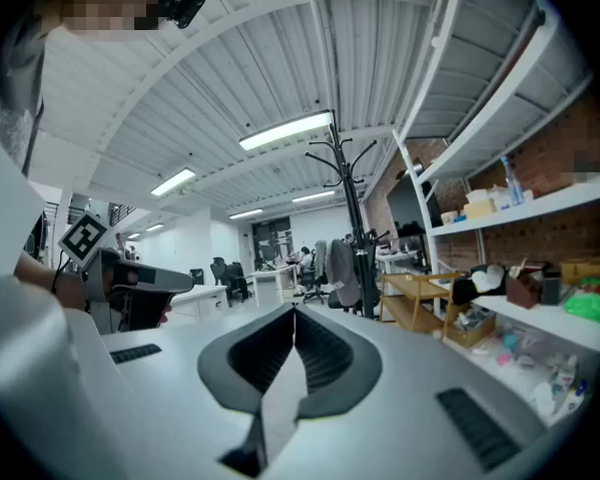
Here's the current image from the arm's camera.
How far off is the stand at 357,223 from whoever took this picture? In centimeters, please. 69.3 cm.
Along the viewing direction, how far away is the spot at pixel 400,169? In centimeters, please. The depth is 218.1 cm.
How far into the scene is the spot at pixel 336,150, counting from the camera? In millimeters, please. Roughly 736 mm.
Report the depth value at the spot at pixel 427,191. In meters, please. Roughly 1.126 m.
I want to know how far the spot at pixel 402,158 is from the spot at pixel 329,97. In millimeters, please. It comes to 1549 mm.
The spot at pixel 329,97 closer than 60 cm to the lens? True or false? False
